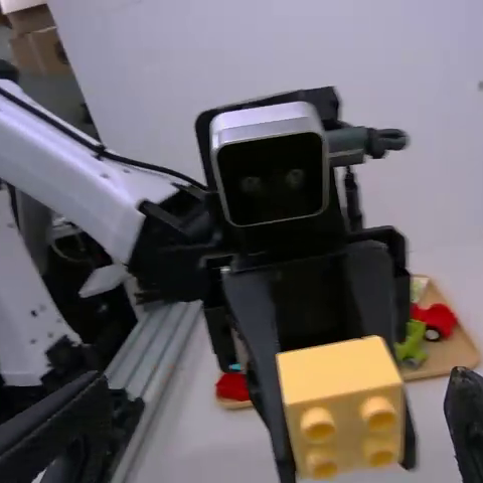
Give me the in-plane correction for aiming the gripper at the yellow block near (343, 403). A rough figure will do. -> 17 millimetres right, then 8 millimetres down
